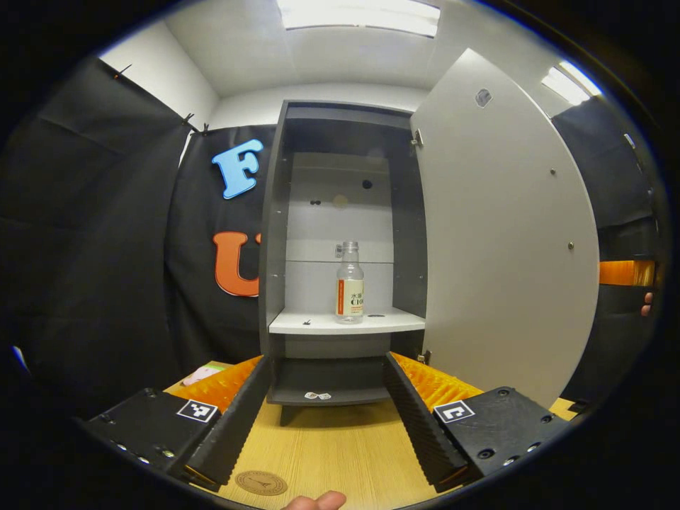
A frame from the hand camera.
Tell me how far into the scene the white shelf at (315, 324) sits, measured from the camera.
a: 49 cm
b: 72 cm
a

How far away does the spot at (181, 202) sit from the point where this was shot?
a: 51 cm
b: 86 cm
b

Give the depth of the spot at (265, 243) relative to the camera.
a: 44 cm
b: 71 cm
c: 27 cm
a

